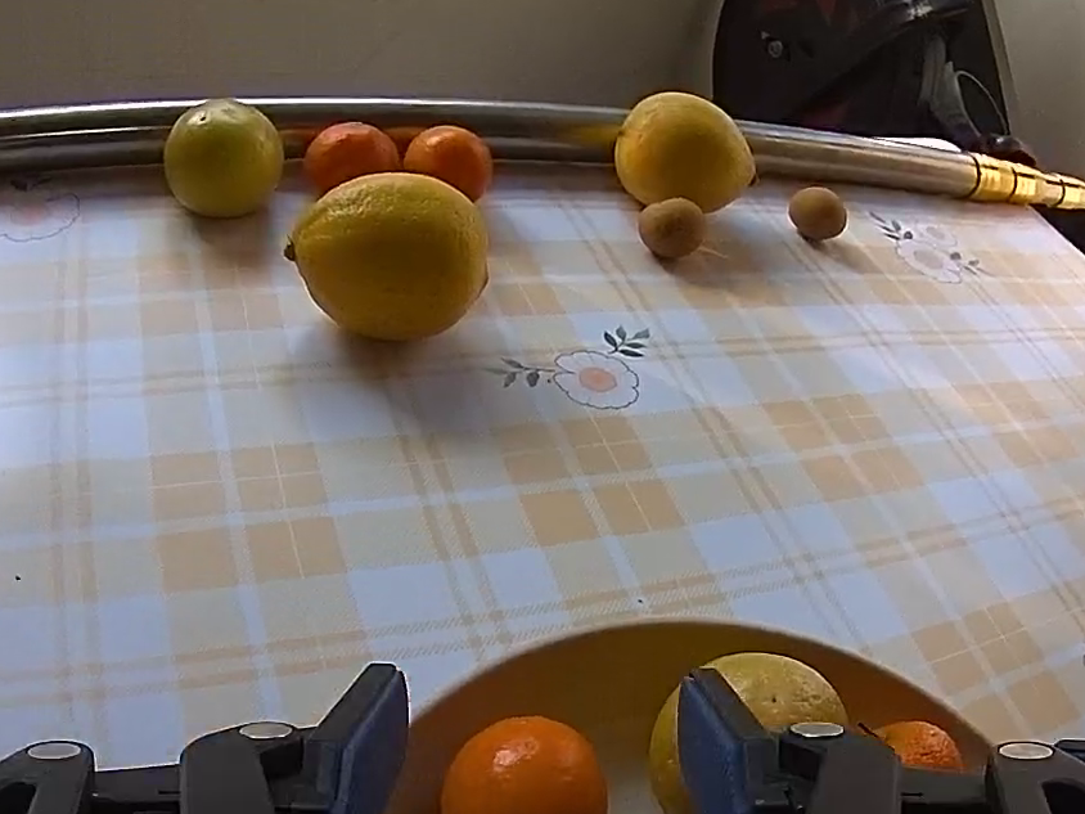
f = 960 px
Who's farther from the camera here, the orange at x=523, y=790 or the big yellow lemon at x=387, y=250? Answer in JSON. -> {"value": "big yellow lemon"}
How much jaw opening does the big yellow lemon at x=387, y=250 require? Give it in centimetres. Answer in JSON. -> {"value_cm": 5.6}
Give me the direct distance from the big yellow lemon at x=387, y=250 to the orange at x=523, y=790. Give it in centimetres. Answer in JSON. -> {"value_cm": 17.4}
